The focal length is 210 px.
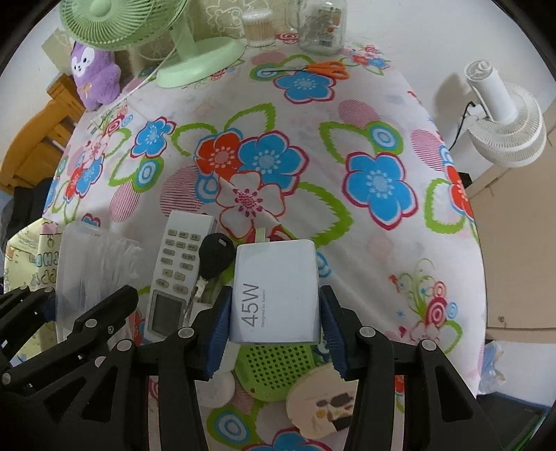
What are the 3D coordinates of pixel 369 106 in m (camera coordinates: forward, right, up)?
(0.217, 0.119, 0.168)

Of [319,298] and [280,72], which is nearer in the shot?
[319,298]

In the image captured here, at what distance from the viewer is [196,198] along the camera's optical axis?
0.200 metres

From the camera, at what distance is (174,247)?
0.553ft

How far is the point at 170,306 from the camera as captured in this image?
15.6cm

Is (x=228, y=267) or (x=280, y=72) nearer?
(x=228, y=267)

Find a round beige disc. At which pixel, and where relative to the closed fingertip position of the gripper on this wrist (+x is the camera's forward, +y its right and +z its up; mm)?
(323, 402), offset (0, 36, -94)

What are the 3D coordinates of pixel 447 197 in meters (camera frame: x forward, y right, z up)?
(0.179, 0.191, 0.045)

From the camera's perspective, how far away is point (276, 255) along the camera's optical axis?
114mm

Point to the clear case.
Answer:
(93, 273)

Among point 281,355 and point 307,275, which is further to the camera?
point 281,355

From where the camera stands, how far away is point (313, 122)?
0.701 ft

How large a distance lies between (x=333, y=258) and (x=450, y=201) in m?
0.157

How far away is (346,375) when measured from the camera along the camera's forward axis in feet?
0.208

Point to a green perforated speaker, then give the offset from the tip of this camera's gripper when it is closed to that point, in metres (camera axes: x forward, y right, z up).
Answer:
(278, 367), offset (0.018, 0.000, -0.067)

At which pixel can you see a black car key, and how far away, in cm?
(215,255), 16.9 cm

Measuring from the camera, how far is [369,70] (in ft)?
0.791

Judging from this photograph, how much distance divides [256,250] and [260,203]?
3.32 inches

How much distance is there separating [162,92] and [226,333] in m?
0.382

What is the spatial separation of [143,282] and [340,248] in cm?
19.1

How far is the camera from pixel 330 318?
8.8cm

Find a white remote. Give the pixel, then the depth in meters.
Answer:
(181,271), 0.163 meters
